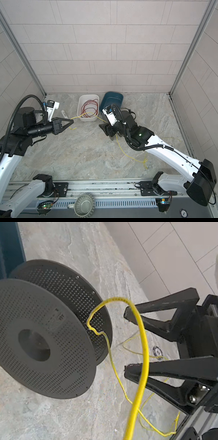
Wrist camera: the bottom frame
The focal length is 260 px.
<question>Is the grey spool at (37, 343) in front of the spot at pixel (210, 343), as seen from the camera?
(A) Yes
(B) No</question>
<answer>B</answer>
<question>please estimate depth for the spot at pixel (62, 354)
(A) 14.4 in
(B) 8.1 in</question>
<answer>A</answer>
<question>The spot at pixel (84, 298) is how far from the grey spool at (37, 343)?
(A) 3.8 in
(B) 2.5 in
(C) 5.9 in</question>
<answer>A</answer>
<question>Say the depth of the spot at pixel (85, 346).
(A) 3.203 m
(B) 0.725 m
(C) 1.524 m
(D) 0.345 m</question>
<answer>D</answer>
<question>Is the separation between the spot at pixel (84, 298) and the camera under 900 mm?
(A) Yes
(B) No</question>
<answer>A</answer>
